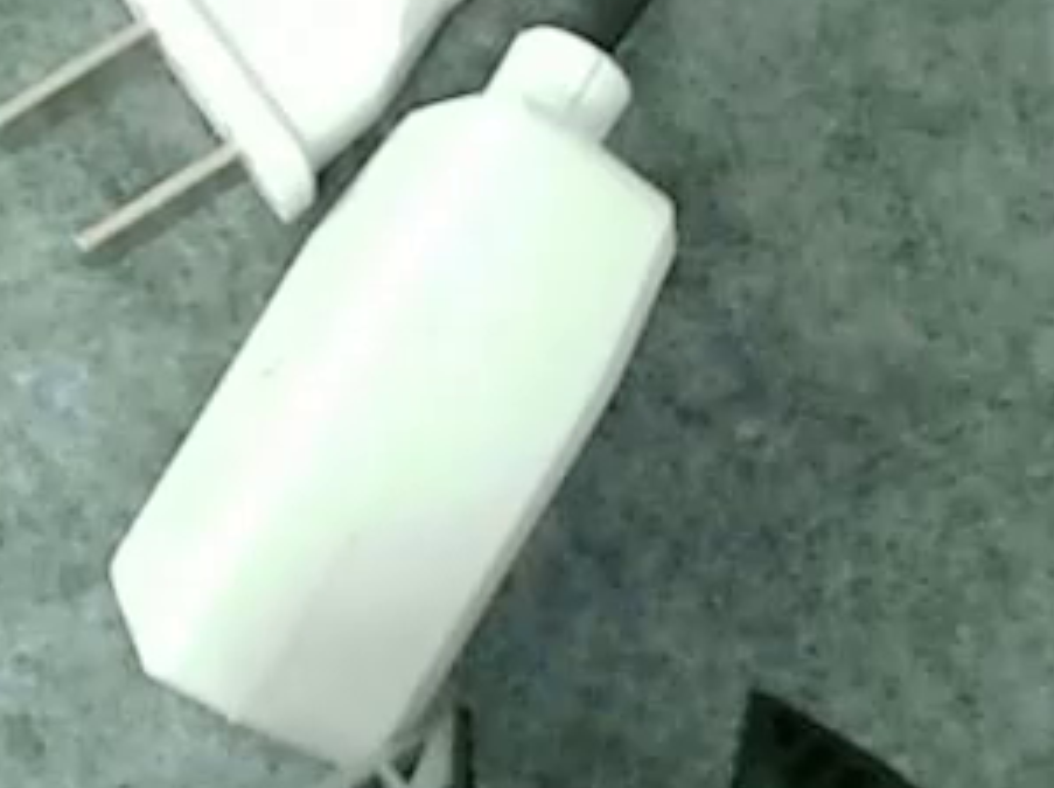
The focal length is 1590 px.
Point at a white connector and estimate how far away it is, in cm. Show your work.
Position in the image: (309, 565)
Opposite edges: (221, 713), (611, 64)
Span in the image = sqrt((611 - 221)^2 + (713 - 64)^2) = 757 px
Real span ≈ 5.5 cm
Distance = focal length * real span / span in the image = 1590 * 5.5 / 757 = 11.6 cm
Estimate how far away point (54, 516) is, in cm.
14.0
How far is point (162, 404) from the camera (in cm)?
14.0
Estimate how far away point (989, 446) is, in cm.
15.0
